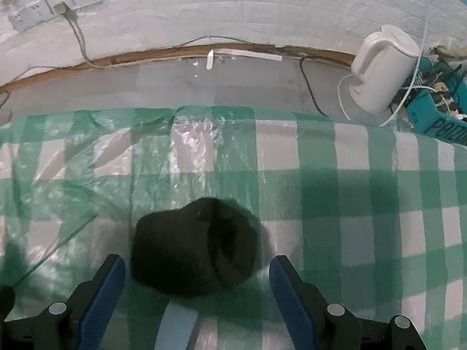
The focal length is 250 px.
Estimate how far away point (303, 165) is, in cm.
16.1
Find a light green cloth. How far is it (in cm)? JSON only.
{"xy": [397, 223], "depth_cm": 14.6}
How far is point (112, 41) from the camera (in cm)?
64.2
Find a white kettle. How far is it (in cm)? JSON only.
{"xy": [384, 62], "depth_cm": 41.1}
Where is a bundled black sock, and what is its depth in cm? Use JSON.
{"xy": [199, 248], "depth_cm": 11.1}
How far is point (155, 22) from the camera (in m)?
0.584
